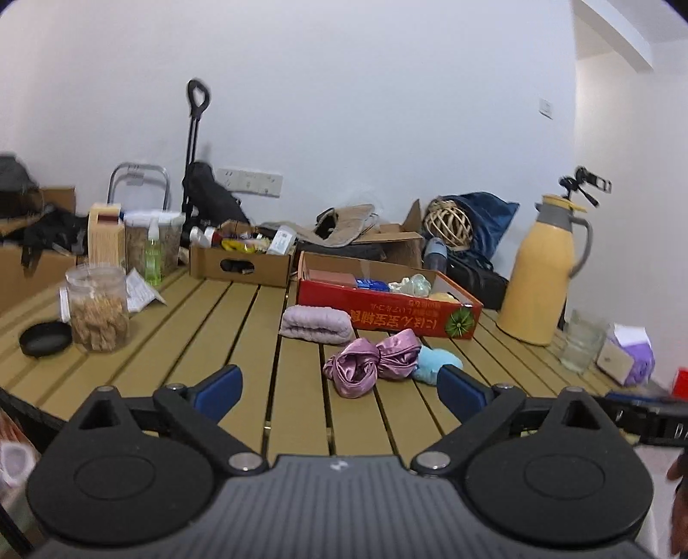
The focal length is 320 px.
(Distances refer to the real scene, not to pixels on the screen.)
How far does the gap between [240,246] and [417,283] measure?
38.8 centimetres

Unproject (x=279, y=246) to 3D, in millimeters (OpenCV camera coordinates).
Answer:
(-126, -88, 651)

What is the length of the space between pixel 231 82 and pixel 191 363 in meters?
1.148

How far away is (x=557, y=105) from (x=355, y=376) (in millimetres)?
1716

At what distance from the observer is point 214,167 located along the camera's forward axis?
1124 mm

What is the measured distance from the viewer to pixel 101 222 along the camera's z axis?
473 millimetres

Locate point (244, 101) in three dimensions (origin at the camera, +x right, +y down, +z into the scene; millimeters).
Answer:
(-372, -725, 1052)

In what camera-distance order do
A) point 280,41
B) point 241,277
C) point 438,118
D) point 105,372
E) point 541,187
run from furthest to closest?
1. point 541,187
2. point 438,118
3. point 280,41
4. point 241,277
5. point 105,372

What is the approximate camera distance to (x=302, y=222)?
4.053 feet

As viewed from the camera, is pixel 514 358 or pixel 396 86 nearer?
pixel 514 358

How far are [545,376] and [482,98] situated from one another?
4.053 ft

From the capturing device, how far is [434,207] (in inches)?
46.19

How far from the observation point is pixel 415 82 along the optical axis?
3.592 ft

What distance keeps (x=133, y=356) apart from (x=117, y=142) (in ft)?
3.929

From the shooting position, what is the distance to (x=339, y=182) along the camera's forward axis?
3.939 ft

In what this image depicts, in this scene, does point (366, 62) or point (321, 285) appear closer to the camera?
point (321, 285)

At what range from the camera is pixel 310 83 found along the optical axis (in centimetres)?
106.0

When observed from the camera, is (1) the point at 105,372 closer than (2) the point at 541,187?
Yes

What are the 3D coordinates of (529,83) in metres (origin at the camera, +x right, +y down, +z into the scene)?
(0.920, -1.000, 1.122)

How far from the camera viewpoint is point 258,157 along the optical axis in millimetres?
1134

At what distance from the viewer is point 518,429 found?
0.084 metres

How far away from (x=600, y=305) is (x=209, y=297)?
1.711 meters

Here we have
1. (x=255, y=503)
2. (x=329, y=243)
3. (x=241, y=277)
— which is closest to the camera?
(x=255, y=503)
